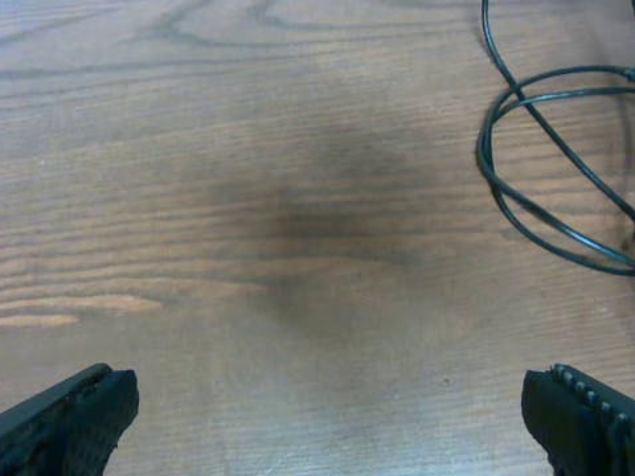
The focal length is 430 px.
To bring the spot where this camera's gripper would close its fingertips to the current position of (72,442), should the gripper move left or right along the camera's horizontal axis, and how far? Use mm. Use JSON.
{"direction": "left", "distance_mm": 44}

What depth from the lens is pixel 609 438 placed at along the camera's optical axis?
2.59 inches

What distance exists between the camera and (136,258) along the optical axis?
1.035ft

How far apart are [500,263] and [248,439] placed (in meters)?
0.20

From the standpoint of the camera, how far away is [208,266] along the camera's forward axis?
1.008ft

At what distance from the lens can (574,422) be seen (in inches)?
2.88

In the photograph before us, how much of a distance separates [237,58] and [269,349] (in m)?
0.24

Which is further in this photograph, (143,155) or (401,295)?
(143,155)

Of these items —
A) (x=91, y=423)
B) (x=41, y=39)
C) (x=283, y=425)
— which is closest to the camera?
(x=91, y=423)

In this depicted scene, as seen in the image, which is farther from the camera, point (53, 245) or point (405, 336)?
point (53, 245)

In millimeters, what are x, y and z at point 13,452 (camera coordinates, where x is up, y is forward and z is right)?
(-31, 62, -43)

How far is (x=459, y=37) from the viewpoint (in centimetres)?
35.2

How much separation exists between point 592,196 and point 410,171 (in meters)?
0.13

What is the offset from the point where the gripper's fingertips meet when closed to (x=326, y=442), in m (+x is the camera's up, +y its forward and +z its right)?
(-0.091, 0.167, 0.003)

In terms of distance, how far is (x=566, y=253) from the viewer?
0.28 meters

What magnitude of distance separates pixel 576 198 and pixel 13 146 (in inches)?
17.36

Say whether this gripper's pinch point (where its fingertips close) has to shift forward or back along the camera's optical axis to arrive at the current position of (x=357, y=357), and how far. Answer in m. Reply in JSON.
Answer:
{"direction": "forward", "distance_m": 0.181}

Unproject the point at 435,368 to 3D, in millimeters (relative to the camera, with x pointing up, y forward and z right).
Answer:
(-83, 269, 75)

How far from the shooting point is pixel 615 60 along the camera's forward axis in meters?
0.33

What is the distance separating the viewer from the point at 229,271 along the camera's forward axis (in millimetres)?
305

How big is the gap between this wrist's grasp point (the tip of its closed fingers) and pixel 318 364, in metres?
0.19

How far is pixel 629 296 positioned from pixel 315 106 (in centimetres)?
26.0

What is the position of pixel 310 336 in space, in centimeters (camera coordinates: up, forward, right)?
(-6.5, 28.4, -0.5)

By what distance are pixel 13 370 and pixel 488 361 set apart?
12.46 inches

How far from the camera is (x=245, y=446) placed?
266mm

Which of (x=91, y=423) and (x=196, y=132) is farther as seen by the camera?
(x=196, y=132)

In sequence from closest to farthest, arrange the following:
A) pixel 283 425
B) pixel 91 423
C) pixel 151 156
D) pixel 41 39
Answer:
pixel 91 423, pixel 283 425, pixel 151 156, pixel 41 39
